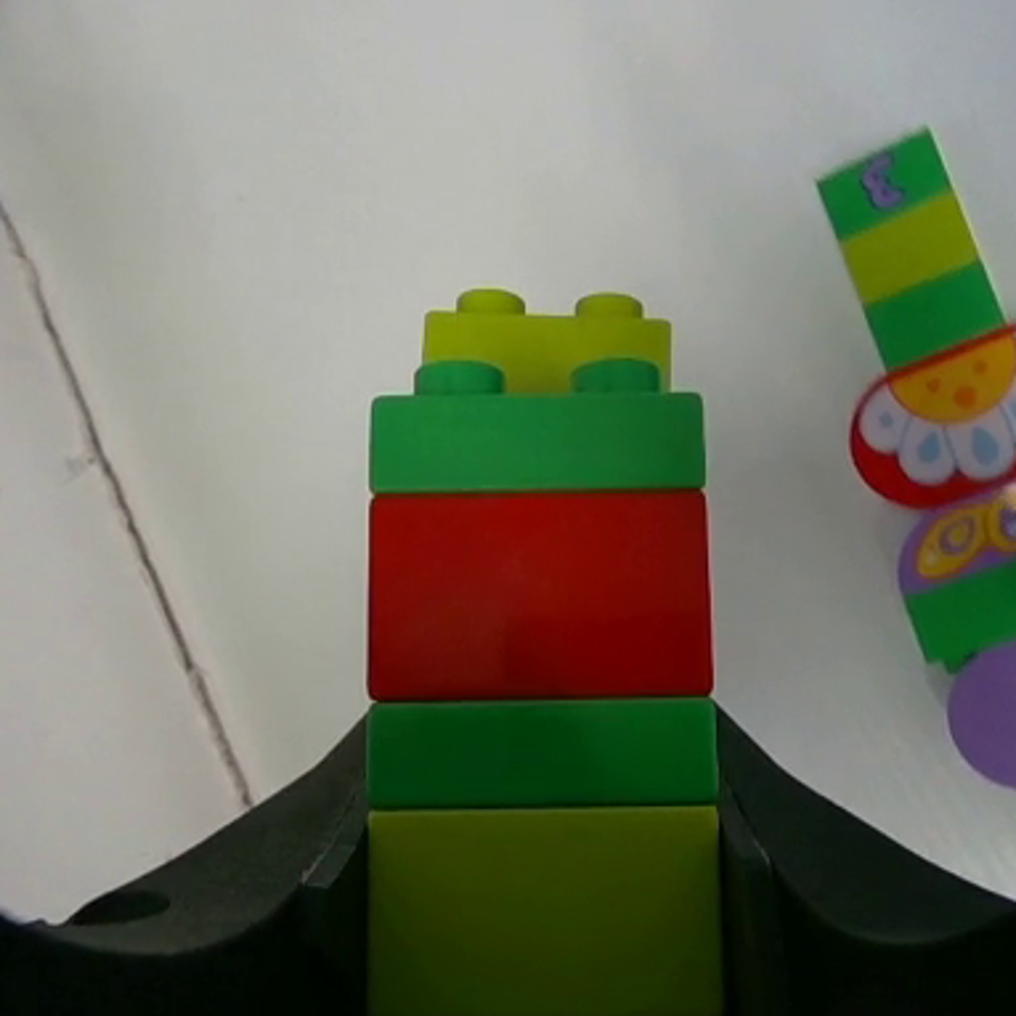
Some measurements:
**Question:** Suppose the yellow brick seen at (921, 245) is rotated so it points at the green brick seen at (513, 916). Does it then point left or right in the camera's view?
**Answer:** left

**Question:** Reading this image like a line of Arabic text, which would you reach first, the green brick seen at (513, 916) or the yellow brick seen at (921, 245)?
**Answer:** the yellow brick

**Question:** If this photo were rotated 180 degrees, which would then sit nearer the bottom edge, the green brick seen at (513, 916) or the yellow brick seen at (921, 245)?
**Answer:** the yellow brick

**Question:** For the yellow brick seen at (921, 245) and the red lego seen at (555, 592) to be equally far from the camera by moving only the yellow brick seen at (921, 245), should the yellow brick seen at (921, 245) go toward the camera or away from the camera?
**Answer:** toward the camera

